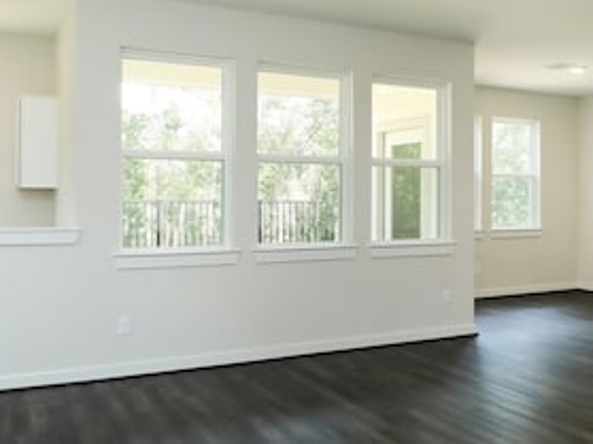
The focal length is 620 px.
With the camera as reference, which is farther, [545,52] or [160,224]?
[545,52]

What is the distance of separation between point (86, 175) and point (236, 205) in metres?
1.13

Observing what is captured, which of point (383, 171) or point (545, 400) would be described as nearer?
point (545, 400)

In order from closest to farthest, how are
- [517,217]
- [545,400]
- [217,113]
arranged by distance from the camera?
[545,400] → [217,113] → [517,217]

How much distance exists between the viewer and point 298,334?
4.98m

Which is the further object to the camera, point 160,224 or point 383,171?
point 383,171

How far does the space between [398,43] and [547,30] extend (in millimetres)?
1237

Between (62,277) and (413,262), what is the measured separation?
292cm

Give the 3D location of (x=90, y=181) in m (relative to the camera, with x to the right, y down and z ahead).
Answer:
(-1.42, -0.28, 4.22)

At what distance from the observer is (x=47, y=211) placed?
215 inches

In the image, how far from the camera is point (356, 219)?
17.0 feet

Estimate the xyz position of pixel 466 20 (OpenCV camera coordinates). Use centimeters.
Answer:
(135, -161, 487)

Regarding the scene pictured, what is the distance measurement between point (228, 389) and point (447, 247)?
253cm

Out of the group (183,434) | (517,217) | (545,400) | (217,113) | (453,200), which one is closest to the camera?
(183,434)

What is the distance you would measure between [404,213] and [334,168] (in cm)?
87

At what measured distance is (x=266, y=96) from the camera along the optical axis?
4.89 meters

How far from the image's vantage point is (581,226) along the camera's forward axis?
8565 mm

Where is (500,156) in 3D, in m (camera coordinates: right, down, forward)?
(2.66, -0.87, 8.06)

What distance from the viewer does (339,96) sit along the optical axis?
5.16 m

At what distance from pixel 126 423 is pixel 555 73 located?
5872 mm

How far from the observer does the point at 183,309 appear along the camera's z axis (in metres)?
4.55

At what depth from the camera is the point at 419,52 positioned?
5419mm

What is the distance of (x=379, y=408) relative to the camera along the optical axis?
12.4 feet
